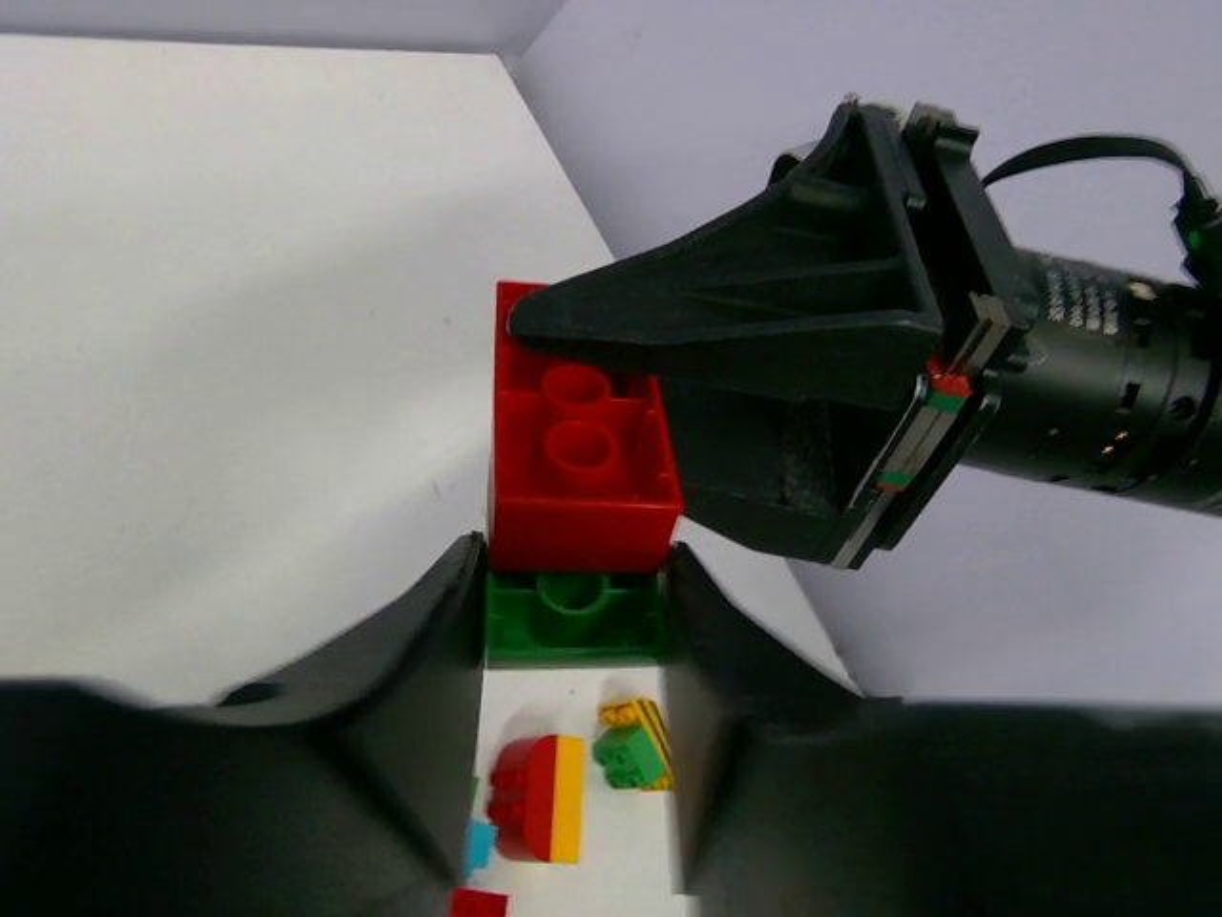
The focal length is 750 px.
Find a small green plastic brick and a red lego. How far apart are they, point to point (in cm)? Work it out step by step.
Small green plastic brick: at (631, 763), depth ≈ 44.3 cm
Red lego: at (583, 488), depth ≈ 12.1 cm
Offset in the image plane ≈ 17.5 cm
Depth offset = 44.3 - 12.1 = 32.2 cm
Total distance = √(offset in the image plane² + depth offset²) = √(17.5² + 32.2²) = 36.6 cm
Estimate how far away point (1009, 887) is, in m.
0.029
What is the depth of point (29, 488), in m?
0.305
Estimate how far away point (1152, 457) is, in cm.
17.5
